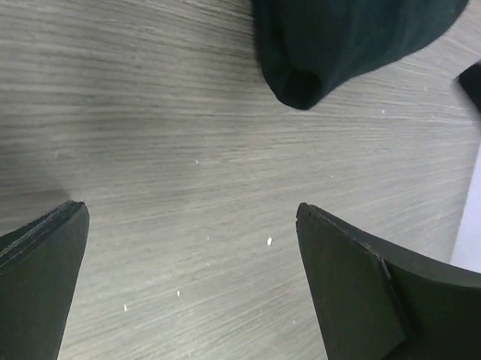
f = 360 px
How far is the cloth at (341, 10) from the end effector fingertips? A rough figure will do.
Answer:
approx. 12 centimetres
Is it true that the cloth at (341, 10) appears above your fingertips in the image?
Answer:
yes
